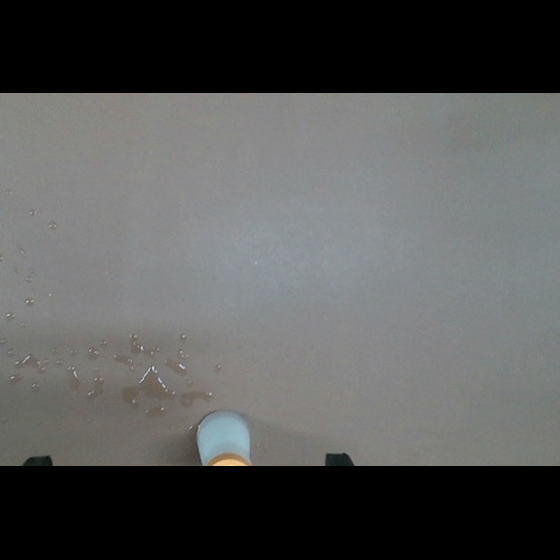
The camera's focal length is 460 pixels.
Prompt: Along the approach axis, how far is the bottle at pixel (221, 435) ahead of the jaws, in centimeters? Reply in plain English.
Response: The forward distance from the fingertips along the gripper's axis to the bottle at pixel (221, 435) is 37.4 centimeters.

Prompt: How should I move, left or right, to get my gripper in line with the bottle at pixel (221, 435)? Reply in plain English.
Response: Relative to my fingers, the bottle at pixel (221, 435) is on my right.

